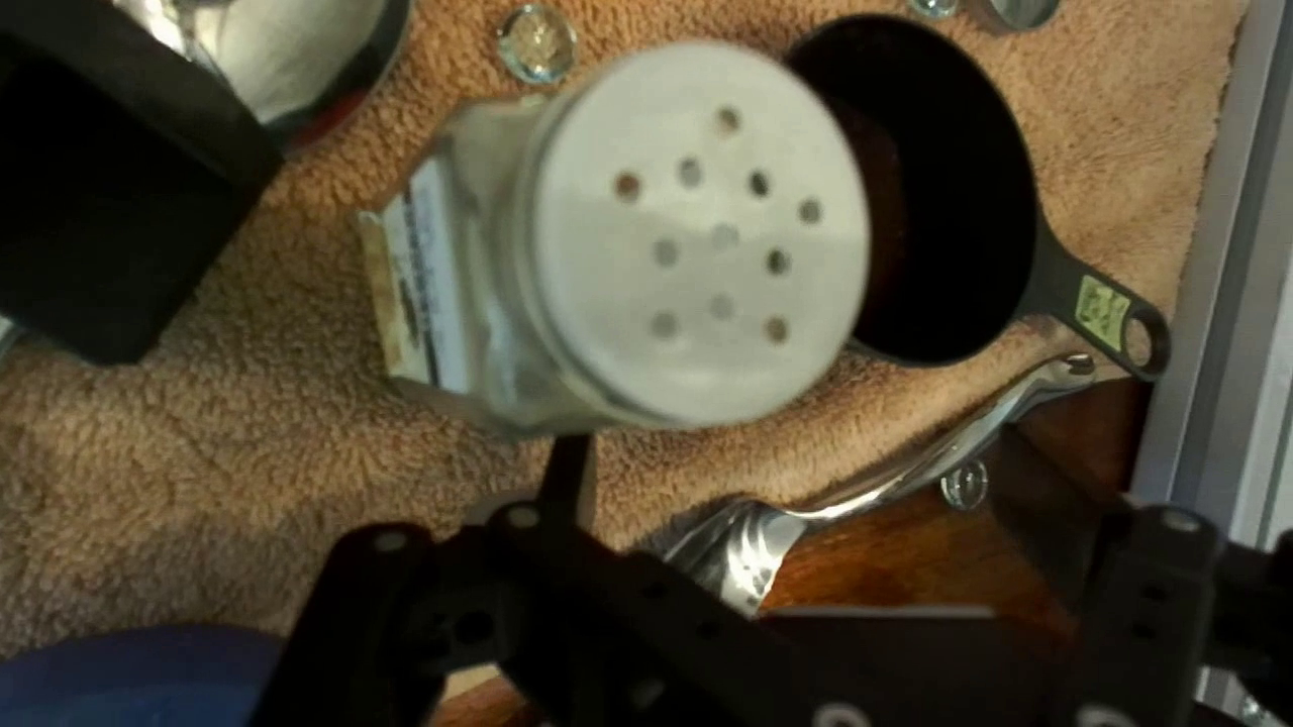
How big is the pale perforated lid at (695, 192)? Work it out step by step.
Physical size ≈ 3.9 cm
Opposite edges: (681, 43), (719, 422)
Apparent size = √((719 − 681)² + (422 − 43)²) = 381 px
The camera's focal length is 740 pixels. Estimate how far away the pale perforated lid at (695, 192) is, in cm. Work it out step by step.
Distance = focal length × physical size ÷ apparent size = 740 × 3.9 ÷ 381 = 7.6 cm
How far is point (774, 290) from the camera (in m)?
0.08
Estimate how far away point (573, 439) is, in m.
0.14
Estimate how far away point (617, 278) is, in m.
0.07
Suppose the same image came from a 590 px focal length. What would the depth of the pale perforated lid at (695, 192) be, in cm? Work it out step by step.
Distance = focal length × physical size ÷ apparent size = 590 × 3.9 ÷ 381 = 6.0 cm
